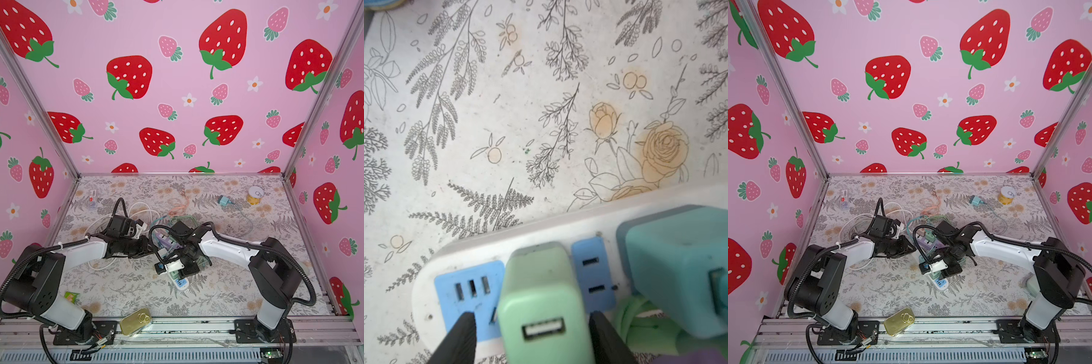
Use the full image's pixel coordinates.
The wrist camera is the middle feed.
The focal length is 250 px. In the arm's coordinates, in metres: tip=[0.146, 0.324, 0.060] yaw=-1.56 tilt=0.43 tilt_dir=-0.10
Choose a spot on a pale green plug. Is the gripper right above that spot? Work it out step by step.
Pale green plug: pixel (545, 316)
Spot straight below the gripper: (527, 328)
Gap right in the image ≈ 0.004 m
Gap up in the image ≈ 0.017 m
Image right, in the arm's axes = (cos(yaw), sin(yaw)) = (cos(-1.56), sin(-1.56)) = (0.011, -1.000)
Image up, in the arm's axes = (-sin(yaw), cos(yaw)) = (1.000, 0.011)
Move = gap right × image right + gap up × image up = 0.004 × (0.011, -1.000) + 0.017 × (1.000, 0.011) = (0.017, -0.004) m
Goal = tip + move = (0.146, 0.324) + (0.017, -0.004) = (0.163, 0.320) m
Distance to move = √(0.017² + (-0.004)²) = 0.017 m
Lined up (within 0.02 m)? 0.017 < 0.02, so yes
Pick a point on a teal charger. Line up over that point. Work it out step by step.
Teal charger: pixel (708, 270)
Spot straight below the gripper: (527, 328)
Gap right in the image ≈ 0.048 m
Gap up in the image ≈ 0.030 m
Image right, in the arm's axes = (cos(yaw), sin(yaw)) = (cos(-1.56), sin(-1.56)) = (0.011, -1.000)
Image up, in the arm's axes = (-sin(yaw), cos(yaw)) = (1.000, 0.011)
Move = gap right × image right + gap up × image up = 0.048 × (0.011, -1.000) + 0.030 × (1.000, 0.011) = (0.031, -0.048) m
Goal = tip + move = (0.146, 0.324) + (0.031, -0.048) = (0.177, 0.276) m
Distance to move = √(0.031² + (-0.048)²) = 0.057 m
Lined up already (within 0.02 m)? 0.057 ≥ 0.02, so no
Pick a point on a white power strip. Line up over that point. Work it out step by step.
White power strip: pixel (601, 217)
Spot straight below the gripper: (527, 328)
Gap right in the image ≈ 0.036 m
Gap up in the image ≈ 0.037 m
Image right, in the arm's axes = (cos(yaw), sin(yaw)) = (cos(-1.56), sin(-1.56)) = (0.011, -1.000)
Image up, in the arm's axes = (-sin(yaw), cos(yaw)) = (1.000, 0.011)
Move = gap right × image right + gap up × image up = 0.036 × (0.011, -1.000) + 0.037 × (1.000, 0.011) = (0.037, -0.036) m
Goal = tip + move = (0.146, 0.324) + (0.037, -0.036) = (0.183, 0.288) m
Distance to move = √(0.037² + (-0.036)²) = 0.052 m
Lined up already (within 0.02 m)? 0.052 ≥ 0.02, so no
